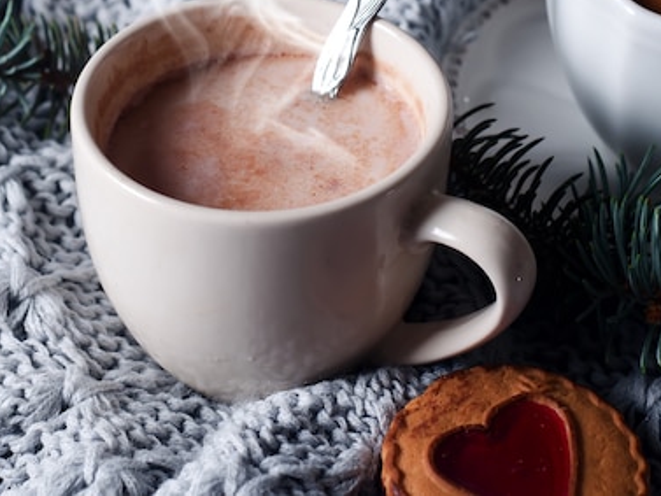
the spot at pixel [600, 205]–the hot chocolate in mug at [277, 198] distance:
3 inches
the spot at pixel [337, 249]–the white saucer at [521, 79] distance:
5 inches
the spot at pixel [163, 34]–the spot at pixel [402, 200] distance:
3 inches
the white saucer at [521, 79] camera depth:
23 inches
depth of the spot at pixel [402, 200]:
19 inches
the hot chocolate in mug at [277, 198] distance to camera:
19 inches
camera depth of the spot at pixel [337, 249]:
19 inches
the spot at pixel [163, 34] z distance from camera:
21 inches
